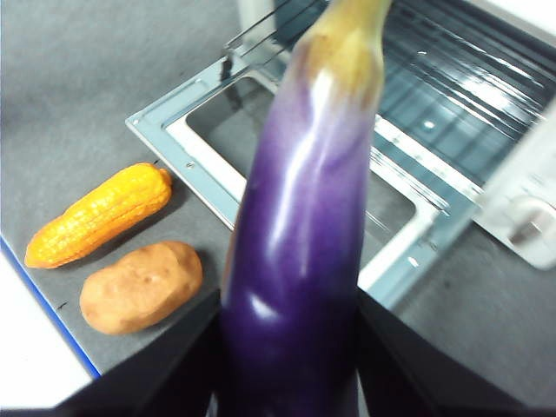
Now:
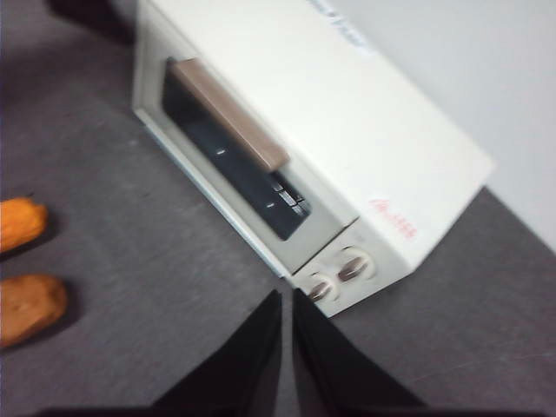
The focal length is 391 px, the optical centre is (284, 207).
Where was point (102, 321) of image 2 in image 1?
hidden
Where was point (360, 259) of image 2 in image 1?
out of view
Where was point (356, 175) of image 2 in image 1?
out of view
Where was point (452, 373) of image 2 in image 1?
out of view
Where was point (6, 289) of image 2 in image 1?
[134, 260]
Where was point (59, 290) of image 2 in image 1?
[191, 258]
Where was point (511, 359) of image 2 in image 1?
out of view
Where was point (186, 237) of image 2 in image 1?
hidden
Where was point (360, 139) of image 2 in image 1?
out of view
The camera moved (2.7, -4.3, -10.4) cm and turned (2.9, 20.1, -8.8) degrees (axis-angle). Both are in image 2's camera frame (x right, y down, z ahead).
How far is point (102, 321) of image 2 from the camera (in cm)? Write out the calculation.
Same point in image 1: hidden, so can't triangulate
Estimated depth: about 40.7 cm
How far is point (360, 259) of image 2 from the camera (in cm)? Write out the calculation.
Same point in image 1: out of view, so can't triangulate
Estimated depth: about 35.5 cm
